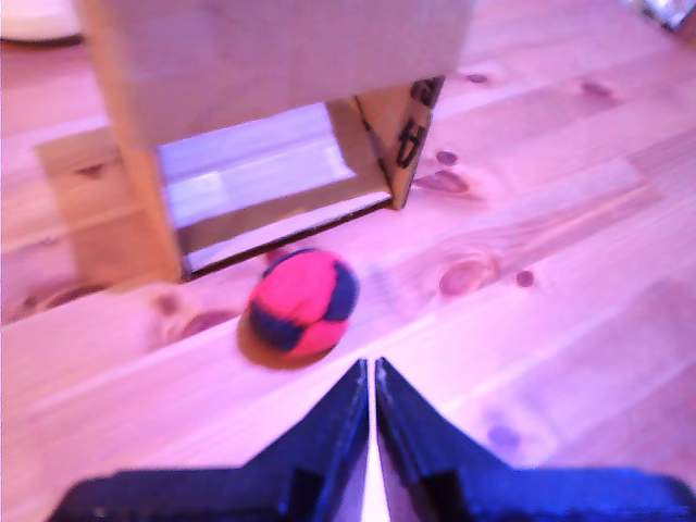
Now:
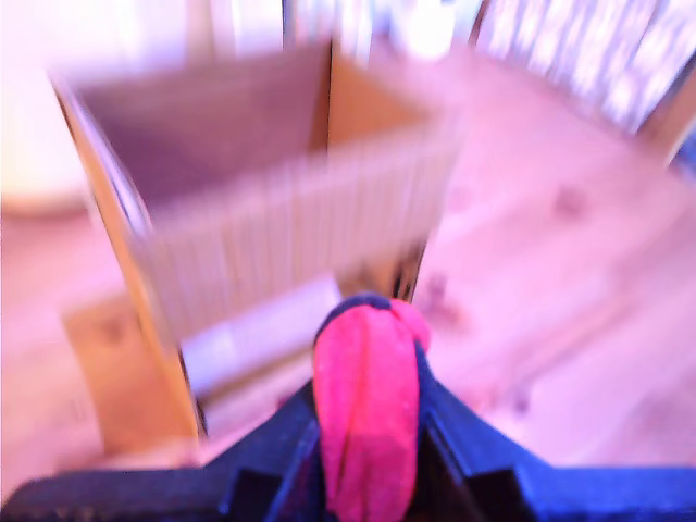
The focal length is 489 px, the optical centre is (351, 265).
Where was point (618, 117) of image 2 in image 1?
[661, 4]
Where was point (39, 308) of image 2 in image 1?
[12, 138]
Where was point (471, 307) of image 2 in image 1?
[482, 181]
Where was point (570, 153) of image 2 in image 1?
[605, 37]
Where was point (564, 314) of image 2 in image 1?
[581, 197]
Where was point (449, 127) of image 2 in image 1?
out of view
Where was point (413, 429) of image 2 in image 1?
on the gripper
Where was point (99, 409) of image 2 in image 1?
[75, 243]
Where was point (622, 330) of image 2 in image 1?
[640, 217]
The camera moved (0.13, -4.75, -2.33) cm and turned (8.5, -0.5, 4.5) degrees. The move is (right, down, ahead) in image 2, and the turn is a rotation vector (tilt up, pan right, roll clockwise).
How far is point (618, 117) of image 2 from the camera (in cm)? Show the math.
In image 1: (661, 4)
Lens distortion: small
With the camera's turn undone = (661, 4) rotated by (-8.5, 0.5, -4.5) degrees = (629, 68)
Parallax in y = 68 − 117 = -49 px
Pixels from centre = 68 − 265 = -197 px
Depth = (focal length × move down − pixels from centre × move ahead) ÷ parallax = (489 × (-4.75) − (-197) × (-2.33)) ÷ (-49) = (-2322.75 − 459.01) ÷ (-49) = -2781.76 ÷ (-49) = 56.8 cm
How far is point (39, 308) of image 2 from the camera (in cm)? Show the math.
In image 1: (12, 138)
Lens distortion: small
With the camera's turn undone = (12, 138) rotated by (-8.5, 0.5, -4.5) degrees = (20, 239)
Parallax in y = 239 − 308 = -69 px
Pixels from centre = 239 − 265 = -26 px
Depth = (focal length × move down − pixels from centre × move ahead) ÷ parallax = (489 × (-4.75) − (-26) × (-2.33)) ÷ (-69) = (-2322.75 − 60.58) ÷ (-69) = -2383.33 ÷ (-69) = 34.5 cm
